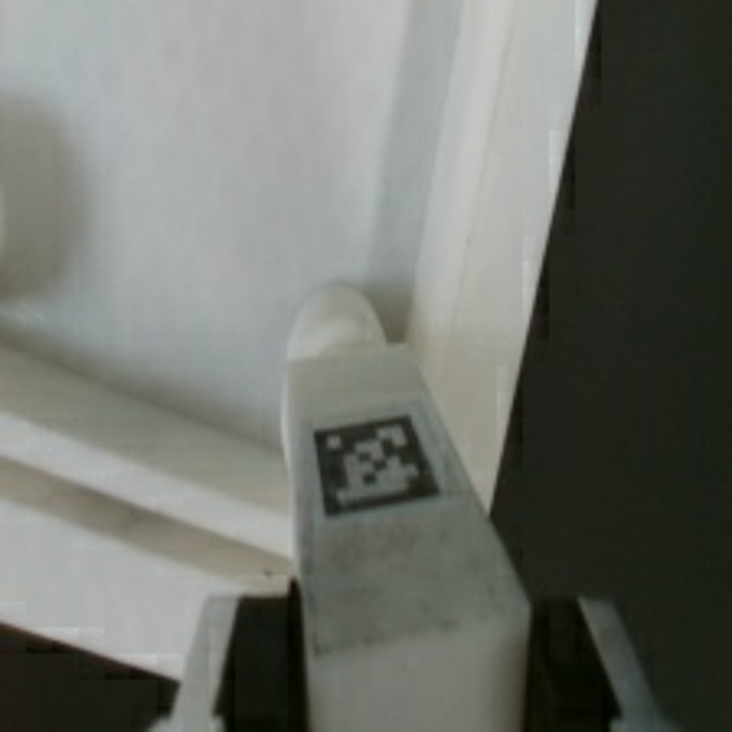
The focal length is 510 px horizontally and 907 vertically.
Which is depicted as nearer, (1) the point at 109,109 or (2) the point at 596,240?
(1) the point at 109,109

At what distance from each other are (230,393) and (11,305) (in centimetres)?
6.1

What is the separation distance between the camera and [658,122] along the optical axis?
6.65 inches

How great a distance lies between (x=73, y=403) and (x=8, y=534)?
0.024 meters

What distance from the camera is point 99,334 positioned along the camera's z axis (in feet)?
0.491

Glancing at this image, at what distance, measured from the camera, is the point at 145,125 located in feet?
0.469

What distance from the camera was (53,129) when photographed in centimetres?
13.9

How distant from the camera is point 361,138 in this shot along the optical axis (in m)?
0.152

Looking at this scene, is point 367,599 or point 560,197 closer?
point 367,599

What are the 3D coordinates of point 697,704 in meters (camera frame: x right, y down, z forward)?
(0.135, 0.080, 0.213)

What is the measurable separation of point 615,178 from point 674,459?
66 millimetres

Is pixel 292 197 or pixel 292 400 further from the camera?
pixel 292 197

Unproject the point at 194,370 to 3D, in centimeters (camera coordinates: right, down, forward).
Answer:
(-5.3, 0.2, 15.5)

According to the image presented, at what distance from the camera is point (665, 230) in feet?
0.576

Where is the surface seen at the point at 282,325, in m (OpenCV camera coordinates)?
(-0.027, -0.006, 0.157)

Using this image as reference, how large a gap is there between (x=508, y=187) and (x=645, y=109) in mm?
65

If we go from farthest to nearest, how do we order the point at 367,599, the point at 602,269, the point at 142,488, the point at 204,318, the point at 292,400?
the point at 602,269
the point at 204,318
the point at 142,488
the point at 292,400
the point at 367,599

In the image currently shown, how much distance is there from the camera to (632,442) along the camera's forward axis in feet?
0.614

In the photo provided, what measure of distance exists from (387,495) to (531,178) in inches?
3.08

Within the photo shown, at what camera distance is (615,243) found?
0.173 metres

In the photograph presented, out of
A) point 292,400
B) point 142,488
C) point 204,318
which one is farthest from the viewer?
point 204,318

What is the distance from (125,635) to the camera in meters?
0.140

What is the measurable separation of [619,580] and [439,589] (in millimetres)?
155
